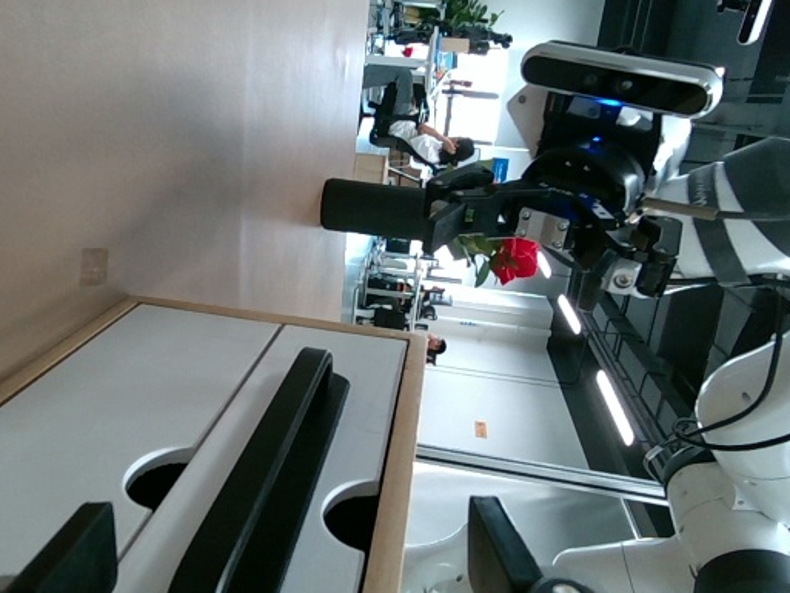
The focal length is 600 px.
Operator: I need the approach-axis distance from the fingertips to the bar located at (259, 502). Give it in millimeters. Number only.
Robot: 28
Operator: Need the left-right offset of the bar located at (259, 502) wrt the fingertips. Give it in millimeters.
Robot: 13 to the left
